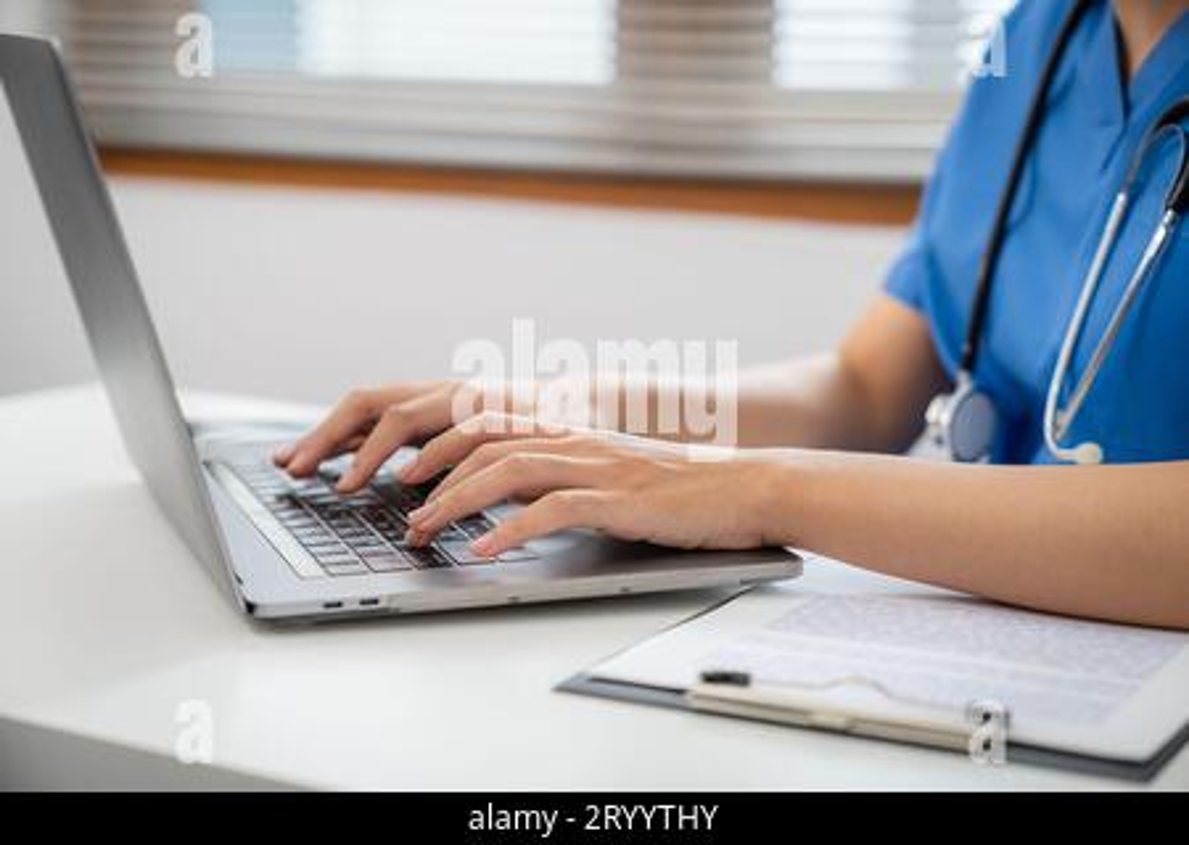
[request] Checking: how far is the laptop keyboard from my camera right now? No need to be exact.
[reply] 1.4 m
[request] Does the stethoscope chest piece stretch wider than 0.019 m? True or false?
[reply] true
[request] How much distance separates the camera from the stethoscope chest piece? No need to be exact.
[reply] 1.6 m
